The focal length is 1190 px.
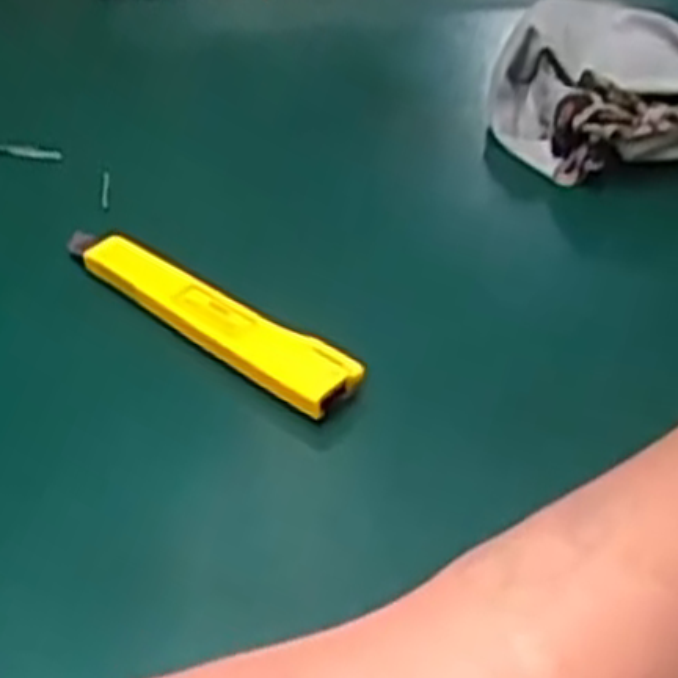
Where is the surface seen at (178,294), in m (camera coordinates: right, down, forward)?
(-0.052, -0.014, 0.382)

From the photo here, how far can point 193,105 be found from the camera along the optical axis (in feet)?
1.940

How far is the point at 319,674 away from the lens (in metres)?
0.215

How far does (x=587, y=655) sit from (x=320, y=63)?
381 mm

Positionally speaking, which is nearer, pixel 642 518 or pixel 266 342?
pixel 642 518

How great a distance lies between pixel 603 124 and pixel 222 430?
17.6 cm

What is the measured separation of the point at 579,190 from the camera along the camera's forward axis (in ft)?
1.442

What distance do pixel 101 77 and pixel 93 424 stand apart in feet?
0.790

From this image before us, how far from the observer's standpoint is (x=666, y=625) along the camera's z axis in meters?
0.220

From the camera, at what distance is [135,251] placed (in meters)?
0.399

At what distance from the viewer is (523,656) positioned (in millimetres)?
214

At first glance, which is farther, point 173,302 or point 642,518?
point 173,302

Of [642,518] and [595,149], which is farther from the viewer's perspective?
[595,149]

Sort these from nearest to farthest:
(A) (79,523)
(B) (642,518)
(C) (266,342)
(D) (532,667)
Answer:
1. (D) (532,667)
2. (B) (642,518)
3. (C) (266,342)
4. (A) (79,523)

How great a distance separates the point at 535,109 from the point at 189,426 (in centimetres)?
18.8

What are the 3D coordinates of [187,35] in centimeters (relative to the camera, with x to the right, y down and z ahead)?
(-7.2, -14.5, 56.4)

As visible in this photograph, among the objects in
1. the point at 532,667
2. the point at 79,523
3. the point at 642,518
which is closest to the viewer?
the point at 532,667

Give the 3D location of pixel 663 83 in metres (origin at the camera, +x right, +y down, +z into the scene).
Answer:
(0.126, -0.099, 0.470)

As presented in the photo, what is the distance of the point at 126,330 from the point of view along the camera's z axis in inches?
16.66

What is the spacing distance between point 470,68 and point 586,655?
351 millimetres

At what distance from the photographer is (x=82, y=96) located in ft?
2.011

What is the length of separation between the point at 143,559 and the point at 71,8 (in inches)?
12.11

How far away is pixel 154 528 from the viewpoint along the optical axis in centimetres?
40.0
